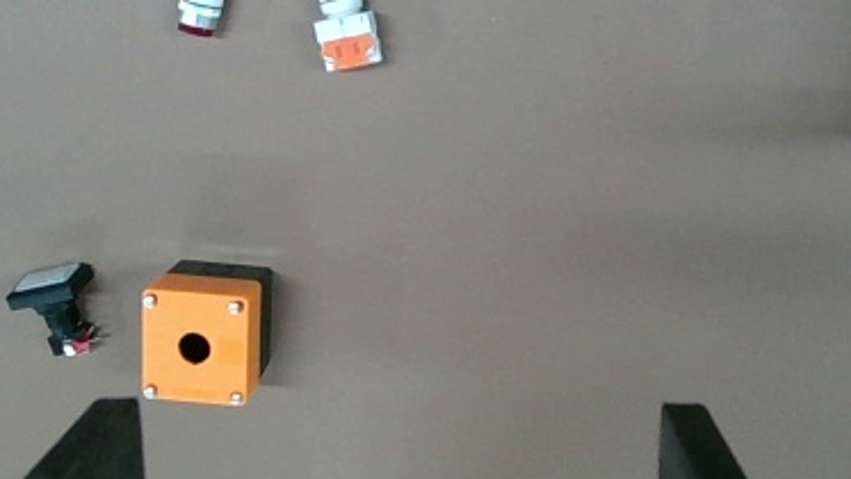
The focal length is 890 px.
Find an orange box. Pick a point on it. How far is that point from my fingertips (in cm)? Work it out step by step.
Where the fingertips would meet: pixel (401, 453), depth ≈ 16.4 cm
Orange box: pixel (204, 313), depth ≈ 57.9 cm
Ahead = object depth - fingertip depth = 57.9 - 16.4 = 41.5 cm
Right of the fingertips ≈ -15.5 cm
Down from the fingertips ≈ 6.5 cm
Straight-line distance = √(ahead² + right² + down²) = √(41.5² + (-15.5)² + 6.5²) = 44.8 cm
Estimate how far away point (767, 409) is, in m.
0.630
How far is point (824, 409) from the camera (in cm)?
62.8
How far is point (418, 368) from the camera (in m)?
0.639
